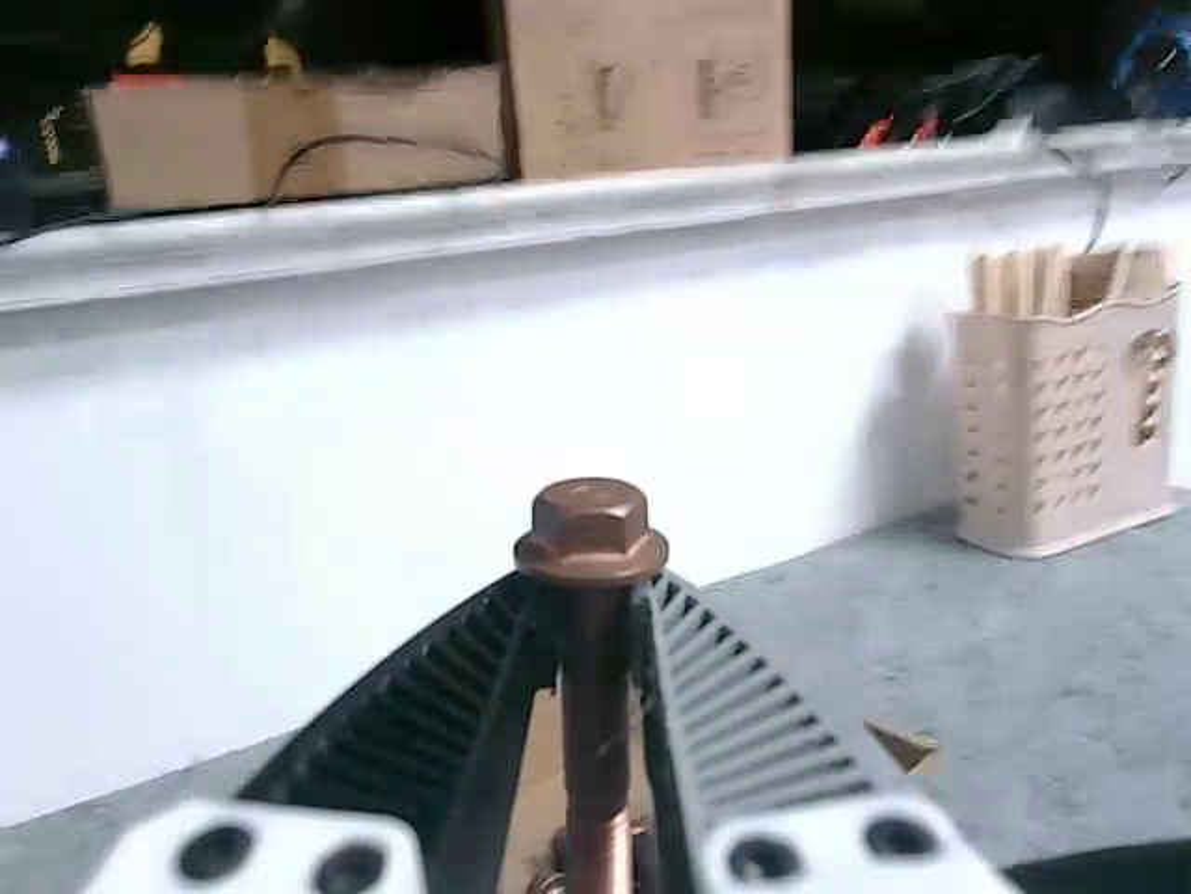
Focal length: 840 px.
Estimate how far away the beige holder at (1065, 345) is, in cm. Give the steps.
Actual span ~ 20.9 cm
Edge pixels: (1064, 253), (1070, 547)
Apparent span = sqrt((1070 - 1064)**2 + (547 - 253)**2) = 294 px
Depth = focal length * actual span / apparent span = 840 * 20.9 / 294 = 59.7 cm
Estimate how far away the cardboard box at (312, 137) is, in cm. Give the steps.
Actual span ~ 19.6 cm
Edge pixels: (99, 147), (501, 130)
Apparent span = sqrt((501 - 99)**2 + (147 - 130)**2) = 402 px
Depth = focal length * actual span / apparent span = 840 * 19.6 / 402 = 41.0 cm
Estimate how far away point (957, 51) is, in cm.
72.3
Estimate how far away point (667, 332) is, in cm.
54.7
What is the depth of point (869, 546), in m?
0.628
